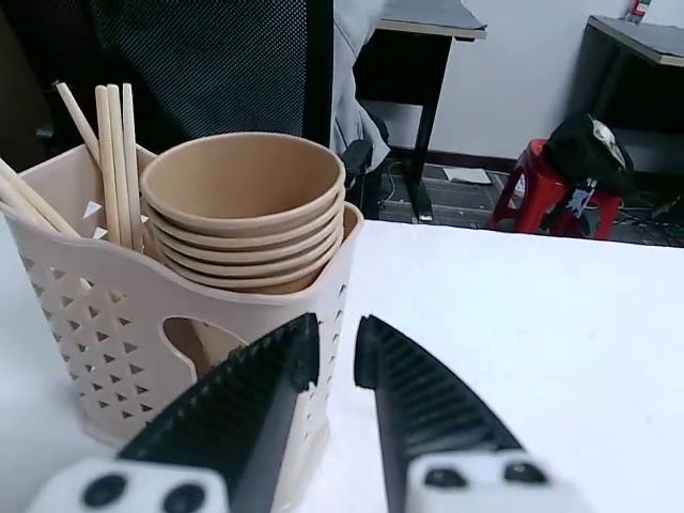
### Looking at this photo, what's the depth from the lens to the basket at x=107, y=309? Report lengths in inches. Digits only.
8.5

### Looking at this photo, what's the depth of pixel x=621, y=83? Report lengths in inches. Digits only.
75.9

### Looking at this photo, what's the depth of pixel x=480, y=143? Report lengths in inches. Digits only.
90.8

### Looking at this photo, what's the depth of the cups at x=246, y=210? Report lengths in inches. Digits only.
8.4

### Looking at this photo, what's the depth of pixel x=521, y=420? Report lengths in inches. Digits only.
13.3

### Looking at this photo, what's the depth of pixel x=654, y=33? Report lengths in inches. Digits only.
70.8

